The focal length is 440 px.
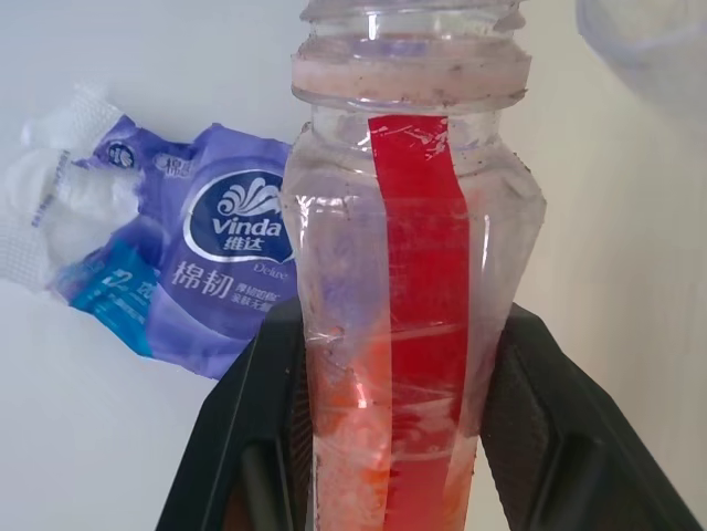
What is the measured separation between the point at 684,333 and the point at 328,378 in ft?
0.752

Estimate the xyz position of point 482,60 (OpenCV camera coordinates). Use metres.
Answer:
(0.018, -0.030, 0.062)

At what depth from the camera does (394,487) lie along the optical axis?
80 mm

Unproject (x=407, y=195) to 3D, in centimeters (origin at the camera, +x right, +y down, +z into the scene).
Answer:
(0.8, -1.0, 6.2)

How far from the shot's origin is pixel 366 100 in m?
0.064

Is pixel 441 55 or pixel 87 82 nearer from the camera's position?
pixel 441 55

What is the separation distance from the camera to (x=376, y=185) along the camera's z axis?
0.210ft

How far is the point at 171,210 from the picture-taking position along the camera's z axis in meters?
0.508

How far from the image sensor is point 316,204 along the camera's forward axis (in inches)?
2.59

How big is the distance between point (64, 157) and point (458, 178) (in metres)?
0.555

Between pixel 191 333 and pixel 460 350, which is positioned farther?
pixel 191 333

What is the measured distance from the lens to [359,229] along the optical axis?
0.064 meters

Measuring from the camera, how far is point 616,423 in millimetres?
62

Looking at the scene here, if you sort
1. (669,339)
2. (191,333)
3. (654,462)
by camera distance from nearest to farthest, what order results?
(654,462) → (669,339) → (191,333)

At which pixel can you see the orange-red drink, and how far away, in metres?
[356,454], 0.078 metres

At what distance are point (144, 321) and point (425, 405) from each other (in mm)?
452

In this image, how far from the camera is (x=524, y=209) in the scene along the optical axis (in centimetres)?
6.5
